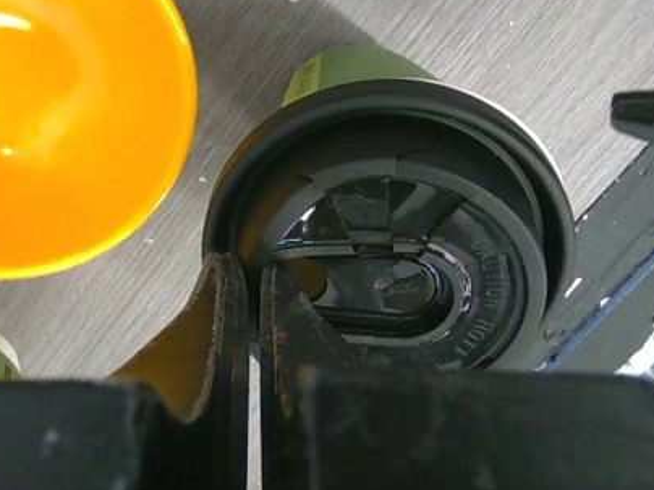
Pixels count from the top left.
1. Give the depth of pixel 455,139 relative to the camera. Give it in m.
Pixel 455,139 sits about 0.138 meters away.
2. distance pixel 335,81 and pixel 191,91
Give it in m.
The distance is about 0.041 meters.
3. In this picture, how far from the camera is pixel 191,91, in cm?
Estimated at 17.7 centimeters.
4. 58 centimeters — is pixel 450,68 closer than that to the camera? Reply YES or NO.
YES.
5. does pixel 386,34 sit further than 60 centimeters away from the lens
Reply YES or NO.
NO.
